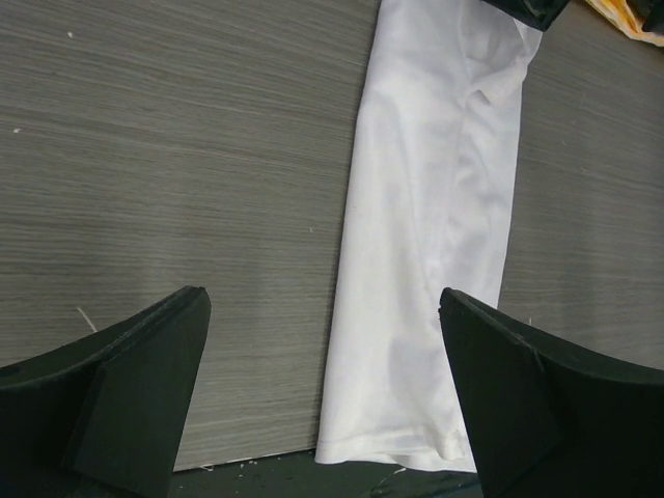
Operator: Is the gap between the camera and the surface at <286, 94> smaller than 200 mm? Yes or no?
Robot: No.
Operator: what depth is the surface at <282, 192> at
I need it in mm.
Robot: Around 323 mm.
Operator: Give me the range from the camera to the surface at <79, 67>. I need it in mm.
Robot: Around 262 mm.
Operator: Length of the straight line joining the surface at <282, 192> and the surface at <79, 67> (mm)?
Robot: Around 157 mm.
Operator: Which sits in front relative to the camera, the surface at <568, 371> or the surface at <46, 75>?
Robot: The surface at <568, 371>.
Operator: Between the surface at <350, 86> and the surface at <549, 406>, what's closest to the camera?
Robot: The surface at <549, 406>.
